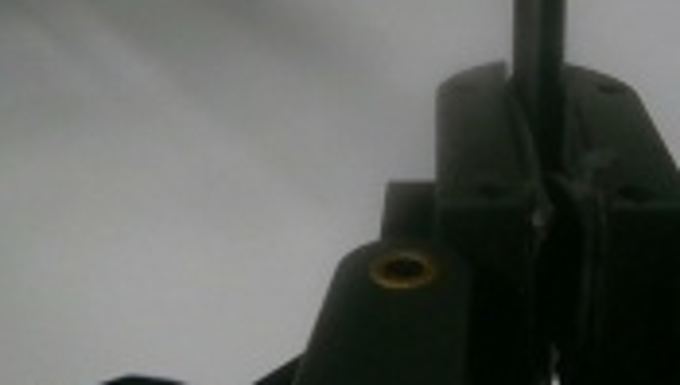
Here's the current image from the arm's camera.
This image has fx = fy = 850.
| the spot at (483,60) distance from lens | 24 cm. |
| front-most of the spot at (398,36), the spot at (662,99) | The spot at (662,99). |
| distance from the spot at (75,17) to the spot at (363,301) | 26 cm. |
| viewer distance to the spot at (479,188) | 8 cm. |
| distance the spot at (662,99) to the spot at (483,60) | 5 cm. |
